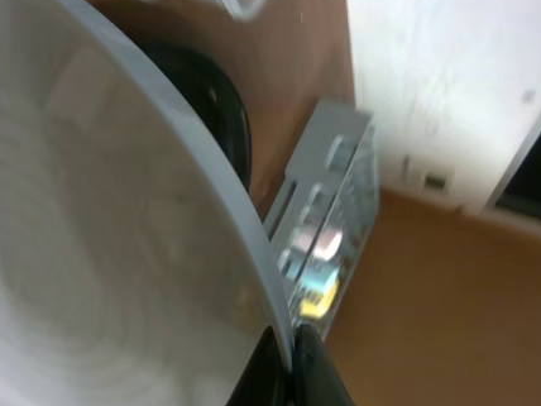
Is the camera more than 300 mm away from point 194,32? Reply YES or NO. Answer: YES.
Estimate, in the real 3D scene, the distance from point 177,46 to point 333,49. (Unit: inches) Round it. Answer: 16 in.
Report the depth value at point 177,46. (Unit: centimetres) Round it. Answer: 36 cm.
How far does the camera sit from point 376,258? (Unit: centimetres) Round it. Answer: 117 cm.
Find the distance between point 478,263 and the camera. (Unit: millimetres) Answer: 1118 mm.
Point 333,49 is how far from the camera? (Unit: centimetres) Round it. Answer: 70 cm.
